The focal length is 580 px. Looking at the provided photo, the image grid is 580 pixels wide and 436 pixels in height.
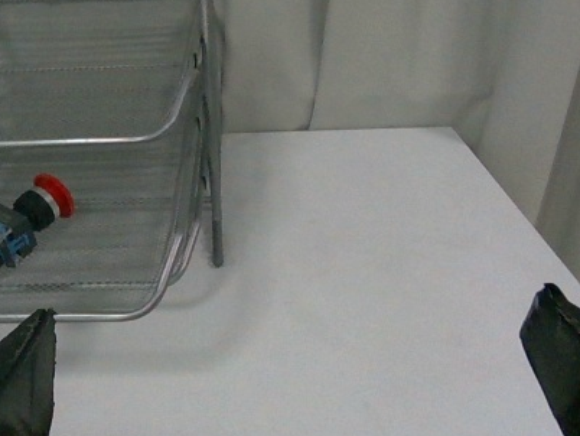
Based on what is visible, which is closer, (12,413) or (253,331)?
(12,413)

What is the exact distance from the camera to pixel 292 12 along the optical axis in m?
0.67

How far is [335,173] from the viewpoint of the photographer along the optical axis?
2.264 feet

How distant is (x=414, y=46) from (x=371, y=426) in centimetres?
48.0

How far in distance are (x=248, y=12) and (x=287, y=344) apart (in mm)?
400

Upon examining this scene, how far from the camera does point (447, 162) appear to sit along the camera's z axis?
725 millimetres

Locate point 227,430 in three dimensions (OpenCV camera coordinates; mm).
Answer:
(-43, 144, 394)

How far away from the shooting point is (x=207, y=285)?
515 millimetres

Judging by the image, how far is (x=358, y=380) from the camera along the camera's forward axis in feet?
1.44

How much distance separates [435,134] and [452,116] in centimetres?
3.7

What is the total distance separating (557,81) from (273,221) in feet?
1.19

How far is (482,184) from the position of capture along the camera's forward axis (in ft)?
2.25

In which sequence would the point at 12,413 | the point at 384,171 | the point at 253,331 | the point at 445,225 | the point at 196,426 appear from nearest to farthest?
1. the point at 12,413
2. the point at 196,426
3. the point at 253,331
4. the point at 445,225
5. the point at 384,171

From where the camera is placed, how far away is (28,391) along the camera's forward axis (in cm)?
8.4

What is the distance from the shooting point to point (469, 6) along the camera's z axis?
2.276ft

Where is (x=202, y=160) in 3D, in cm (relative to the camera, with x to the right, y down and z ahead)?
(-8.1, -5.3, 52.4)

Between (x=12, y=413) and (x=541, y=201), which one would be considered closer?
(x=12, y=413)

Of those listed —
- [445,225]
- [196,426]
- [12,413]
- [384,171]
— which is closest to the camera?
[12,413]

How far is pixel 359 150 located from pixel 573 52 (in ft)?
0.84

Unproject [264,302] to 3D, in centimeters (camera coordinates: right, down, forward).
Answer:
(-2.3, 7.2, 50.2)

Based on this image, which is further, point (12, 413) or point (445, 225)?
point (445, 225)

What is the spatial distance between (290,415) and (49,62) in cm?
48.1

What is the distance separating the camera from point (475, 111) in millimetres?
784
